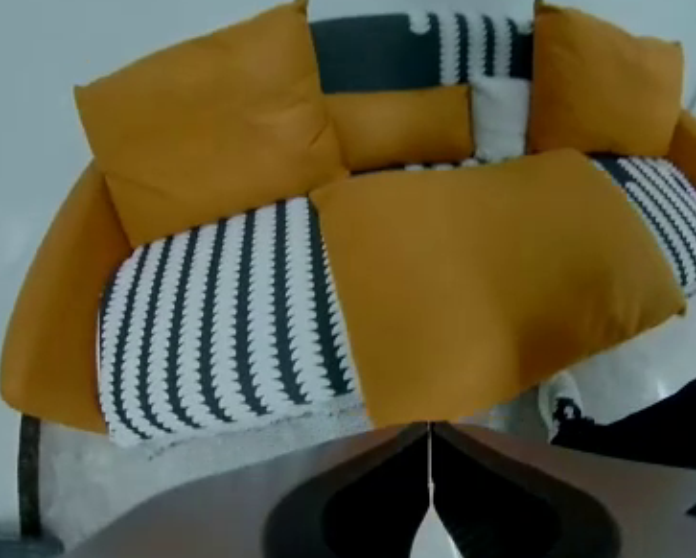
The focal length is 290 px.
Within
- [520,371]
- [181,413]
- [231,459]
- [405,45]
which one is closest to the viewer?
[520,371]

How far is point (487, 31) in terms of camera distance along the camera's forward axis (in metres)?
0.497

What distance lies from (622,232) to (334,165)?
53.7 cm

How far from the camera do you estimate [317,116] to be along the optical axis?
52.3cm

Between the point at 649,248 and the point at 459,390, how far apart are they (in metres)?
0.366

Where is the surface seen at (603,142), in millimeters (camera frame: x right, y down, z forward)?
(624, -362, 508)

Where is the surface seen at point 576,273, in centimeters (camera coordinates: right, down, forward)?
(28.8, -0.8, 29.4)

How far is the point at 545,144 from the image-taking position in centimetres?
55.1

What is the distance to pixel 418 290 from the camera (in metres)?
0.330

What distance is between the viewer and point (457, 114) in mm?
570

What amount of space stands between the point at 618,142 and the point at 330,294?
2.654 ft

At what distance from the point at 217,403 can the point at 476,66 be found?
0.861 m

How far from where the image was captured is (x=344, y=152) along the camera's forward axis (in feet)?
1.966

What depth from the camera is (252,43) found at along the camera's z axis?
17.20 inches

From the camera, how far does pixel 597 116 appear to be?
0.463m

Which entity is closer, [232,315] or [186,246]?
[232,315]

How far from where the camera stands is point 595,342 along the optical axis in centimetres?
27.0

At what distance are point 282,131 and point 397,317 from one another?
412 mm

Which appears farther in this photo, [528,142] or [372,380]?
[528,142]

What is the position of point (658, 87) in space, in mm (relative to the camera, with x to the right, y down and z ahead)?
(731, -504, 372)

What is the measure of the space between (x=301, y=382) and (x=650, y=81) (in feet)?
3.286

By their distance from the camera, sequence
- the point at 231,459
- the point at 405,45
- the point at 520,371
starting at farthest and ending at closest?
the point at 231,459 > the point at 405,45 > the point at 520,371

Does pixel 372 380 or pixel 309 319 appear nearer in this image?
pixel 372 380
